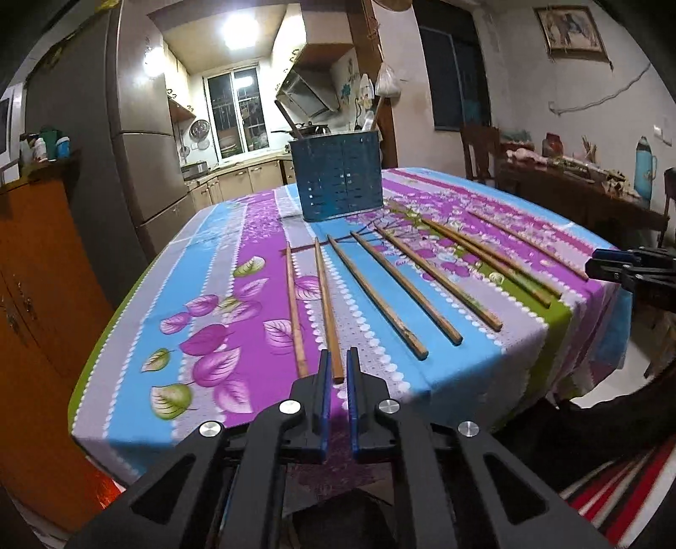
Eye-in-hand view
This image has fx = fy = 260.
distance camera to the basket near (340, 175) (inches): 15.4
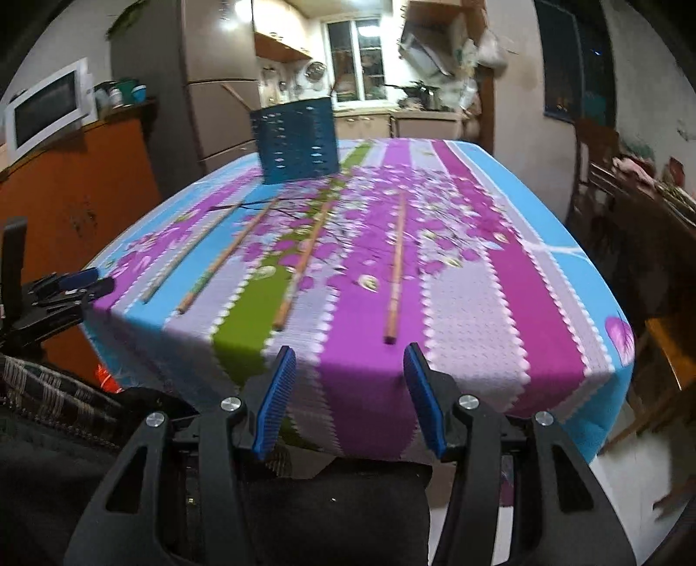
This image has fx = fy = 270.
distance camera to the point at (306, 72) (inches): 104.2
